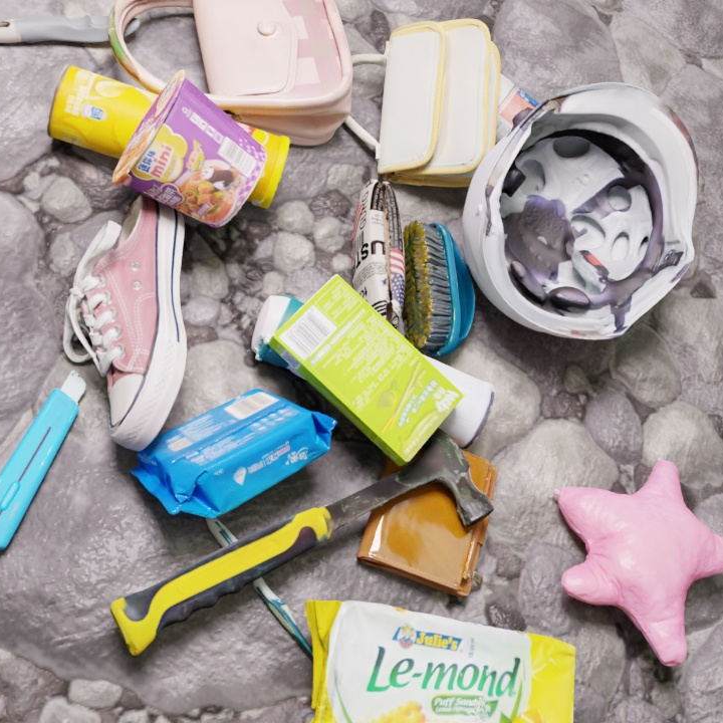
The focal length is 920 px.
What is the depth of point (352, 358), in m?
0.779
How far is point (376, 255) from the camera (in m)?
0.866
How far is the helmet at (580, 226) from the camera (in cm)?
93.2
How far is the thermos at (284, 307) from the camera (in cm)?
84.6
